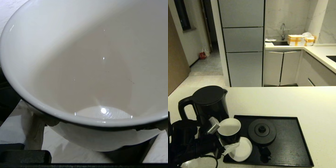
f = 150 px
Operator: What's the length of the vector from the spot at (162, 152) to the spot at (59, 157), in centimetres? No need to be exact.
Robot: 12 cm
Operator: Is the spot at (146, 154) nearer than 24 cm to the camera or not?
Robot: yes
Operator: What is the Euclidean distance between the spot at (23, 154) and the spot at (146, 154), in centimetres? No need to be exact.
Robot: 15 cm
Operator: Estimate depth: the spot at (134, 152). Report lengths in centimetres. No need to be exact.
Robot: 17 cm
